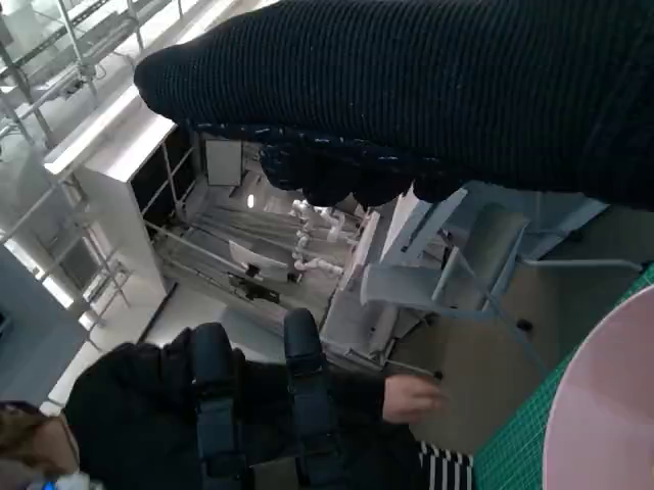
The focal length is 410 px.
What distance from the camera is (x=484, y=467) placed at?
20.56 inches

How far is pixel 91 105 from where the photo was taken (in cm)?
295.5

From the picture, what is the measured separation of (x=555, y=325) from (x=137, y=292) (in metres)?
4.168

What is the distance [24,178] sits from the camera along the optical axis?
105.75 inches

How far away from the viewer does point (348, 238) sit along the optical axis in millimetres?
4181

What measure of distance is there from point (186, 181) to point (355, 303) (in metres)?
2.809

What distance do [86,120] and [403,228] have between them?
92.51 inches

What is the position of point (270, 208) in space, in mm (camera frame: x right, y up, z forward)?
(-688, 431, 5090)

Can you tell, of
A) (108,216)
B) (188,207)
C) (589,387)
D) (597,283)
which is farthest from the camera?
(188,207)

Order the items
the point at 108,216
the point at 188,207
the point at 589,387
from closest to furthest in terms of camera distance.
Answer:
1. the point at 589,387
2. the point at 108,216
3. the point at 188,207

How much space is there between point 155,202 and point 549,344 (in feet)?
12.787

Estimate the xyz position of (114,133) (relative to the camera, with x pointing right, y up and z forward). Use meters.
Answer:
(-1.677, 0.878, 3.253)

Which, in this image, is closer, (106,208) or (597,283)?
(597,283)

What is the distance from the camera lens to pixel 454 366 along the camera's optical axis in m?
2.671

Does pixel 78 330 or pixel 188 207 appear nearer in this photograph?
pixel 78 330

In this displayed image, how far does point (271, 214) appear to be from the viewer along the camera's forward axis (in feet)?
16.578

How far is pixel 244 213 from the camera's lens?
5045 millimetres

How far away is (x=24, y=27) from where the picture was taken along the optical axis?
2.569 meters

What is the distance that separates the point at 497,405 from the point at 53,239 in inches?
130.09

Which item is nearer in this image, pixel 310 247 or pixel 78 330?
pixel 78 330

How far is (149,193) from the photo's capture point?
164.44 inches

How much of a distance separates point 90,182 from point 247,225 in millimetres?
2034

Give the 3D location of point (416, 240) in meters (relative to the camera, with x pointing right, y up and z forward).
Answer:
(0.387, 0.013, 1.761)
